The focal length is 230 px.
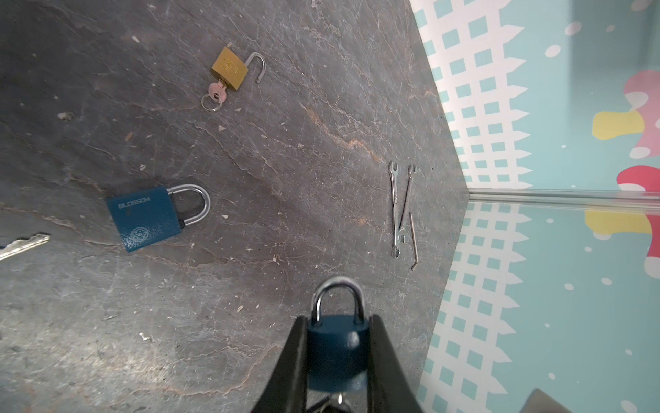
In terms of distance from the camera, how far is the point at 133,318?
0.572 ft

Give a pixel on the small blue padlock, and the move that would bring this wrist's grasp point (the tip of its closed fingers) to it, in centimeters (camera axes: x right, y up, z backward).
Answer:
[339, 352], offset (0.2, 0.3, 1.8)

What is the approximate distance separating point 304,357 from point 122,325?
181 millimetres

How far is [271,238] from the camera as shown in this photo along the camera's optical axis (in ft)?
0.830

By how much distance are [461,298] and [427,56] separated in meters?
0.588

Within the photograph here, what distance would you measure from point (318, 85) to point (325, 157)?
0.275ft

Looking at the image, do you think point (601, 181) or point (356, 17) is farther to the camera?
point (601, 181)

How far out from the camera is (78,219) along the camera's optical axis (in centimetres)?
15.2

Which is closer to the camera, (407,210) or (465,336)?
(407,210)

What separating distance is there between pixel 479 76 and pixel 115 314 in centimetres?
68.6

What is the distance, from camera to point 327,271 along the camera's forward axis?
12.46 inches

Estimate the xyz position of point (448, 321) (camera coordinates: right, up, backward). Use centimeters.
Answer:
(31.3, -31.3, -63.4)

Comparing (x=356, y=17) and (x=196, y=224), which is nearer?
(x=196, y=224)

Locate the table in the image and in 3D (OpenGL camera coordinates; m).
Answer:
(214, 304), at (-0.112, -0.091, -0.215)

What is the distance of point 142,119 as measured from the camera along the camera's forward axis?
0.567 feet

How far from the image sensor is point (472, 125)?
61.5cm

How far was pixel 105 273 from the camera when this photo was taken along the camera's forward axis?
16.3cm

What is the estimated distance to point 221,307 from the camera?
8.63 inches

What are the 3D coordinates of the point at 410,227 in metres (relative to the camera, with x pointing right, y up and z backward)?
(0.158, -0.054, -0.476)
